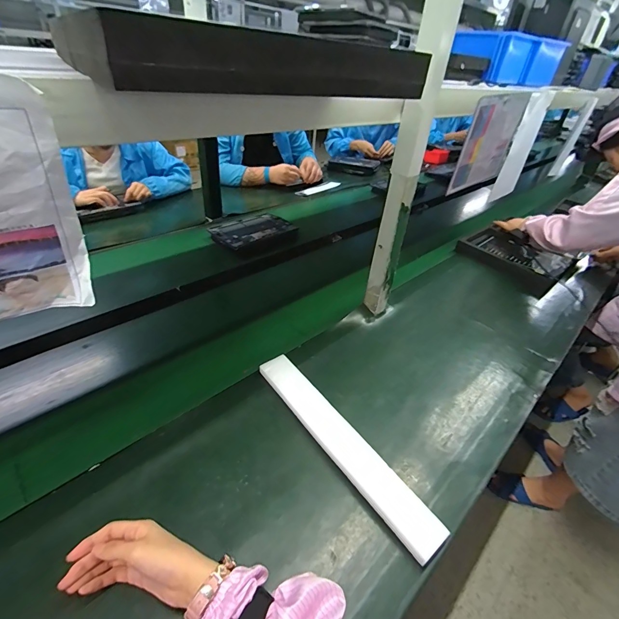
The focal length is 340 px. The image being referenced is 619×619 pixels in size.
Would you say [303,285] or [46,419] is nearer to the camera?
[46,419]

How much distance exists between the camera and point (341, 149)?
2000 mm

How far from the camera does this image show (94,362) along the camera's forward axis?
24.32 inches

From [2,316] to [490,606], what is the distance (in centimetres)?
136.4

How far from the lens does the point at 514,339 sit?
831 mm

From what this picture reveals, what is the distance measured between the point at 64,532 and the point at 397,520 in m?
0.401

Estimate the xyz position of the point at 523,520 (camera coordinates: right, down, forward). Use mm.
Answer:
(779, 768, 1238)

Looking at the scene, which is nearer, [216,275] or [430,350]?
[430,350]

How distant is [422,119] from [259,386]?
1.716ft

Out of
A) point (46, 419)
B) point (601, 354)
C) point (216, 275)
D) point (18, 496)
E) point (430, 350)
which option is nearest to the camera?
point (18, 496)

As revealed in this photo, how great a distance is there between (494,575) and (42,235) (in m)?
1.432

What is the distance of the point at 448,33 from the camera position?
48.7cm

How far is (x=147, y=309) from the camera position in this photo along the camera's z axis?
730mm

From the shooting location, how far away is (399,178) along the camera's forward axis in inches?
24.16

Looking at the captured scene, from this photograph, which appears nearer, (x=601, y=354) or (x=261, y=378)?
(x=261, y=378)

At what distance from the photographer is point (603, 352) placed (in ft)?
5.790

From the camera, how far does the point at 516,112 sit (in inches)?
33.29

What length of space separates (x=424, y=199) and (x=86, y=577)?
162.0 cm

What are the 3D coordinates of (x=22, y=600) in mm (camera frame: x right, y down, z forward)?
(-284, 288, 337)

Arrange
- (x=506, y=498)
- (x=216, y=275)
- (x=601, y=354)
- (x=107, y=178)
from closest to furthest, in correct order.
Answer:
1. (x=216, y=275)
2. (x=107, y=178)
3. (x=506, y=498)
4. (x=601, y=354)

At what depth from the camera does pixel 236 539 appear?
1.374 feet

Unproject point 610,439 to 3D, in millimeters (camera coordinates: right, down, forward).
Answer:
(851, 369, 965)

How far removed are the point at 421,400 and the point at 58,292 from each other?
55.8cm
